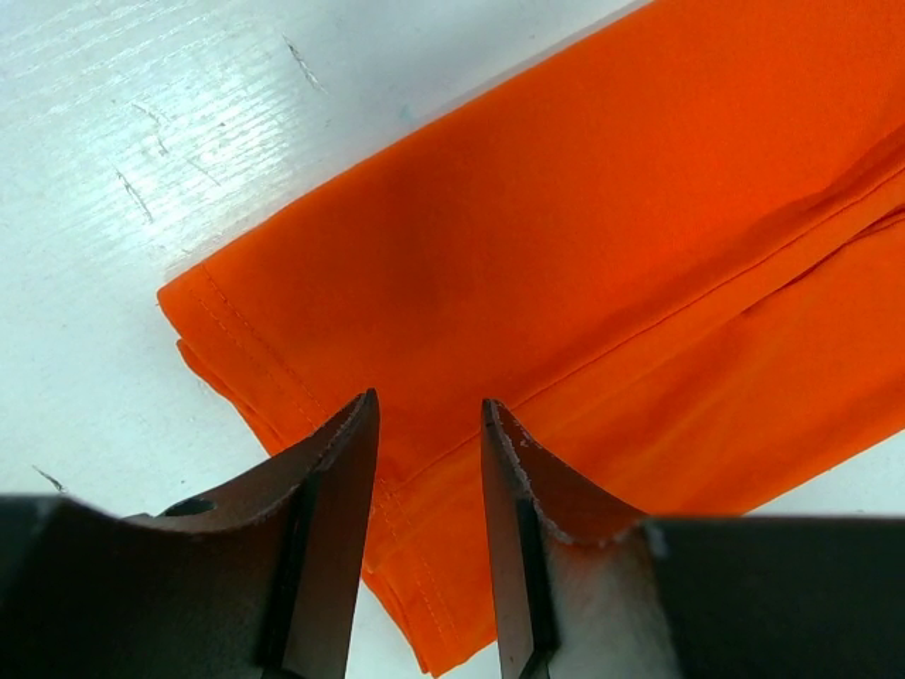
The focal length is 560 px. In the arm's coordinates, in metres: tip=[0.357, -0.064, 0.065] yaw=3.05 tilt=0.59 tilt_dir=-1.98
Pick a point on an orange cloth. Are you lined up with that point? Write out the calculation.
Orange cloth: pixel (596, 212)
Where the gripper would land: (407, 350)
Error right in the picture: about 0.065 m
Error up in the picture: about 0.046 m
Picture right, in the arm's axes = (cos(yaw), sin(yaw)) = (cos(3.05), sin(3.05)) = (-0.996, 0.091)
Picture up, in the arm's axes = (-sin(yaw), cos(yaw)) = (-0.091, -0.996)
Move = error right * picture right + error up * picture up = 0.065 * (-0.996, 0.091) + 0.046 * (-0.091, -0.996) = (-0.069, -0.040) m
Goal = tip + move = (0.357, -0.064) + (-0.069, -0.040) = (0.288, -0.104) m
Length of the move = sqrt((-0.069)^2 + (-0.040)^2) = 0.080 m
Lined up (within 0.02 m)? 0.080 >= 0.02, so no
